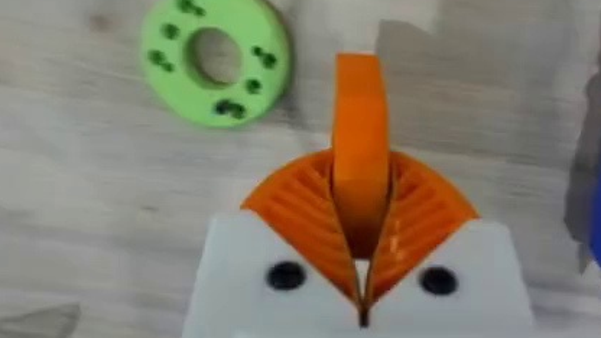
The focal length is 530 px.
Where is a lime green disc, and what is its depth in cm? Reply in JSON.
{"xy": [214, 3], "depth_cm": 30.4}
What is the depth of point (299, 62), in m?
0.33
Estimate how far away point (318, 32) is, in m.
0.33
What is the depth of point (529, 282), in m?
0.37
